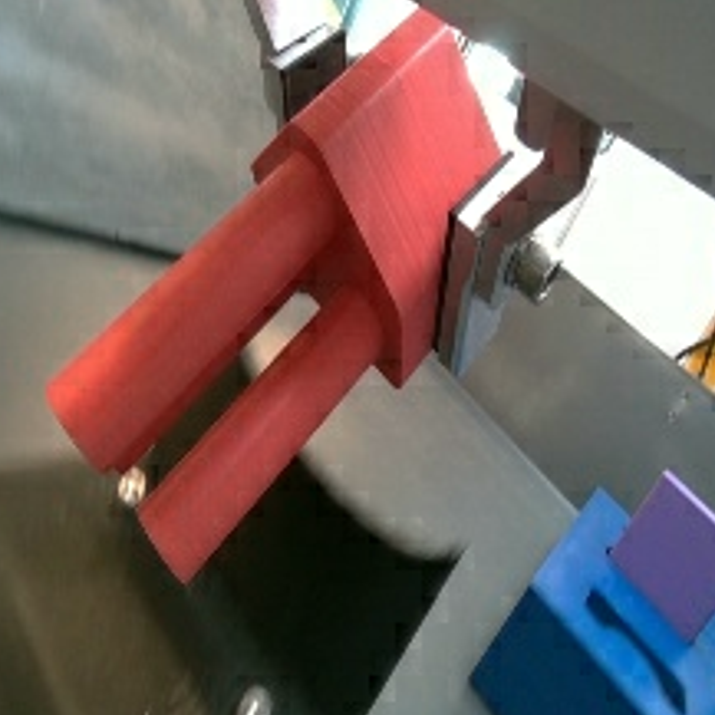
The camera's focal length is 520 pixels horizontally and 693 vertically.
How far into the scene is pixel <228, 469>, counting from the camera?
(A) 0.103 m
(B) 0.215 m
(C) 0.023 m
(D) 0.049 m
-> (A)
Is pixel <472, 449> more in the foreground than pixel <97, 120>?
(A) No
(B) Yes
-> (A)
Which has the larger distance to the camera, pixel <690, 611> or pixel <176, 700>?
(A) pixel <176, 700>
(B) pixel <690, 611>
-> (B)
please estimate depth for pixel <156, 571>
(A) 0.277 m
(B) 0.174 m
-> (B)
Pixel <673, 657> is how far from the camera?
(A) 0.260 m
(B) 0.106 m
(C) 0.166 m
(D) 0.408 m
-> (A)
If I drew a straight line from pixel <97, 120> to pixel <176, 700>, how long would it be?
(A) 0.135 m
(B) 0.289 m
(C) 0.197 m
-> (B)
